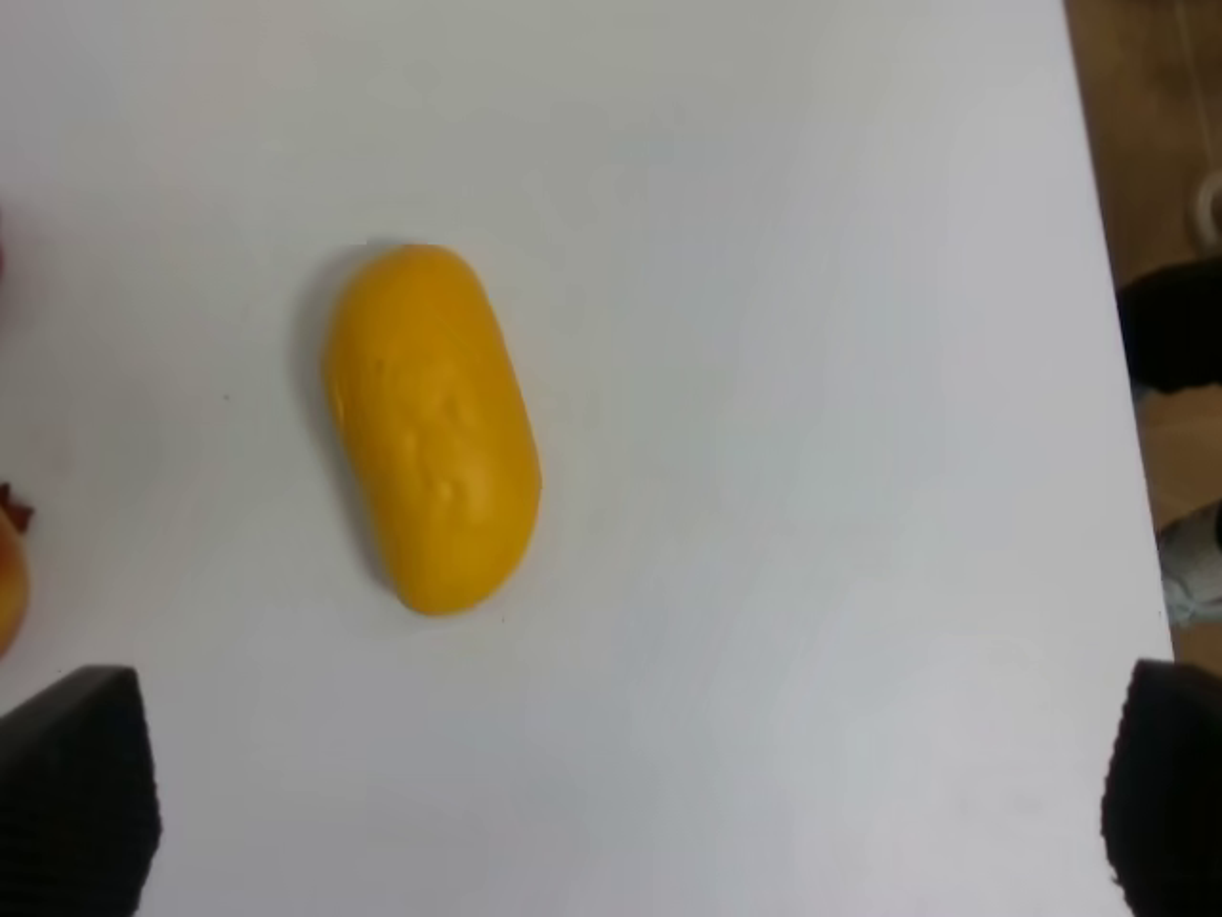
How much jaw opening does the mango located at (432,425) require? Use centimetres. Roughly 5.8 centimetres
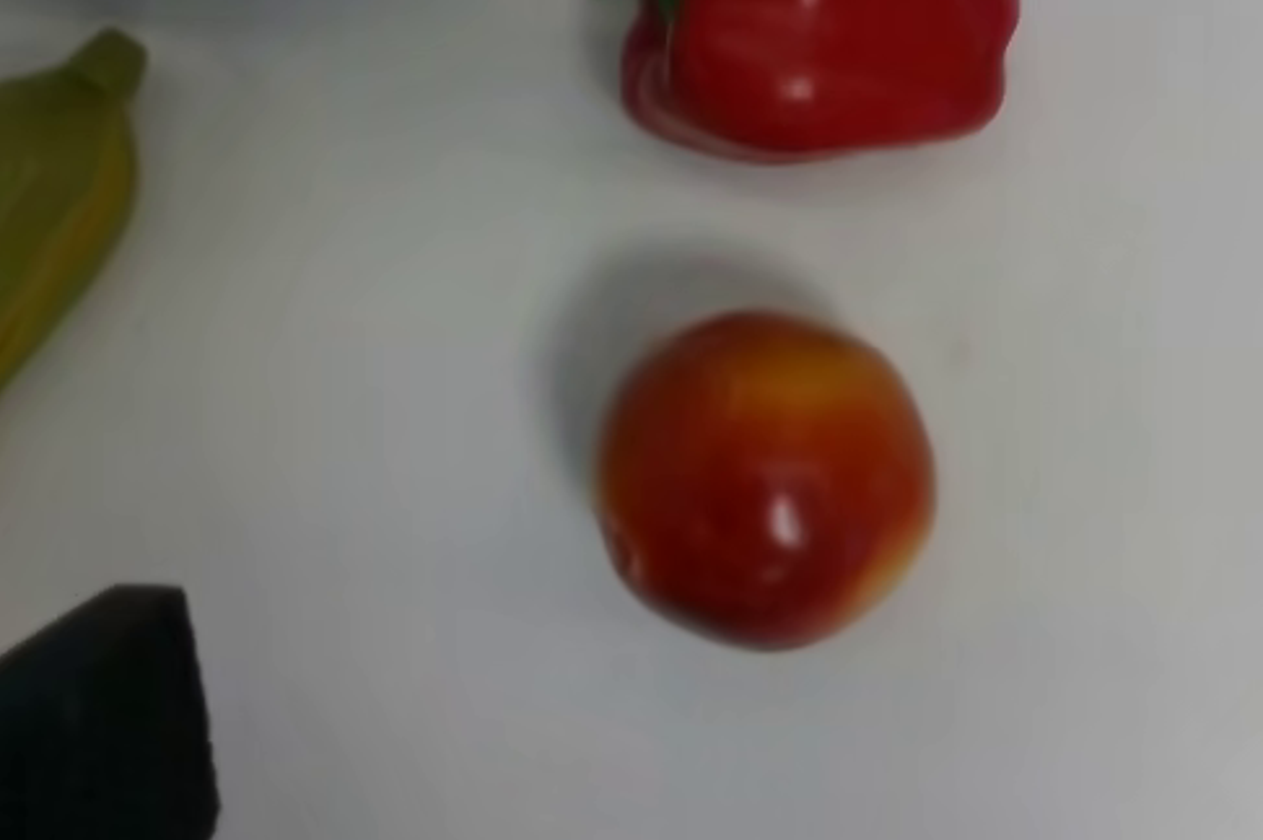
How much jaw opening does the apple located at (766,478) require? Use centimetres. Roughly 7.4 centimetres
